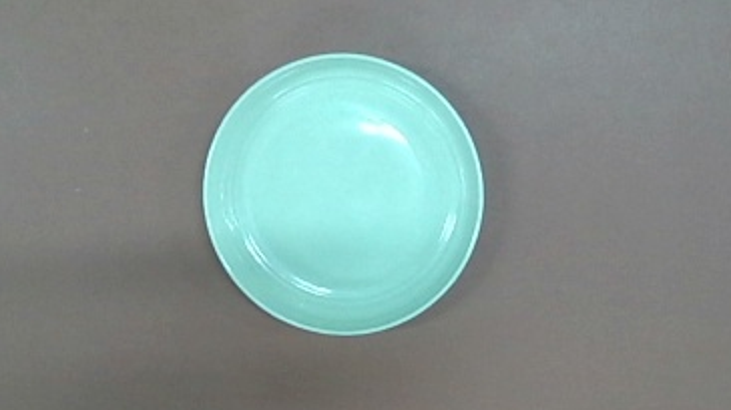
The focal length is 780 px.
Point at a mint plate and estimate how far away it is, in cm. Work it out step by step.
Pixel: (342, 195)
Opposite edges: (343, 55), (343, 336)
Size in the image = 336 - 55 = 281 px
True size ≈ 20.0 cm
Depth = focal length * true size / size in the image = 780 * 20.0 / 281 = 55.5 cm
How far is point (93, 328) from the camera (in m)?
0.602
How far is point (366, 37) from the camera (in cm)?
55.0
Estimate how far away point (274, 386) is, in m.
0.606
